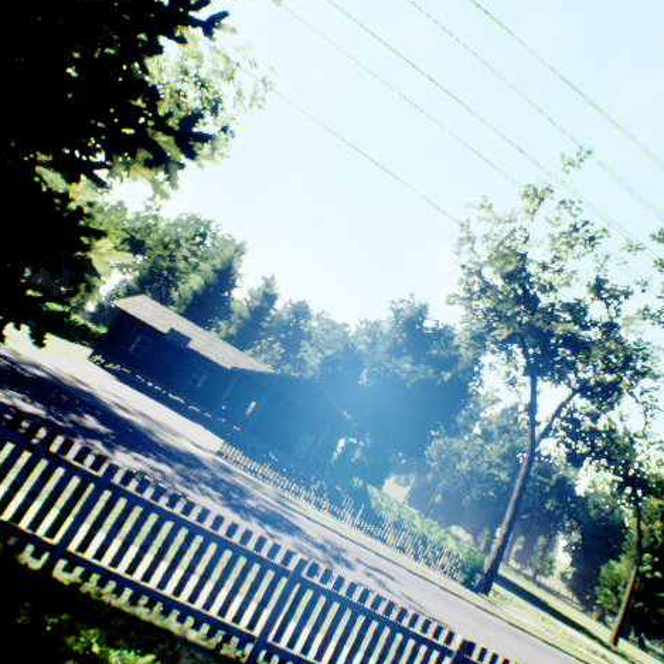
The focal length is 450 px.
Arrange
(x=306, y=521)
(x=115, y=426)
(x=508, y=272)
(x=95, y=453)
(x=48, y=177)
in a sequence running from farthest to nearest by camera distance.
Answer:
(x=508, y=272)
(x=306, y=521)
(x=115, y=426)
(x=95, y=453)
(x=48, y=177)

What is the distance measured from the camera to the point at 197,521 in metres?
5.46

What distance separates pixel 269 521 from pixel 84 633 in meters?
9.49

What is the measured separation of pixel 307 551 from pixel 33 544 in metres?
8.54

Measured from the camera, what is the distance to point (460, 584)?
22274mm

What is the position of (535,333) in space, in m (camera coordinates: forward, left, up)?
(25.29, -11.74, -0.14)

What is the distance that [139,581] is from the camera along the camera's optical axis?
522cm

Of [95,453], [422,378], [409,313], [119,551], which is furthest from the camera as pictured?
[409,313]

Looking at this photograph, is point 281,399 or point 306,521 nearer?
point 306,521

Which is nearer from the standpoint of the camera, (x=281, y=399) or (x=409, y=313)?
(x=281, y=399)

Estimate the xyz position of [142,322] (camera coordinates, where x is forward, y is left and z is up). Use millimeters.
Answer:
(36202, 14602, 664)

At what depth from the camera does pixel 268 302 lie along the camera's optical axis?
7779 cm

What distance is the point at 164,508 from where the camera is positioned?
211 inches

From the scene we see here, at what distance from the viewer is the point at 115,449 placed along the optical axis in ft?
39.6

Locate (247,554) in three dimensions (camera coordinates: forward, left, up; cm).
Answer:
(549, 101, -270)

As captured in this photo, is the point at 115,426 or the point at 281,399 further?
the point at 281,399

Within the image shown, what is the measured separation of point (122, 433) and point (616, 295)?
22.7 meters

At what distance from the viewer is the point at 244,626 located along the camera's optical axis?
5918 mm

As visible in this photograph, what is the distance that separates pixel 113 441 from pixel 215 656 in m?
9.18

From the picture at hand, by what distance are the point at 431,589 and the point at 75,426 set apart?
1351cm

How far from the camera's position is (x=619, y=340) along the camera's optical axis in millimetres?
24098

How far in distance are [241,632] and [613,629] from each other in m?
49.8

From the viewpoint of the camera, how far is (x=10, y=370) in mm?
14964
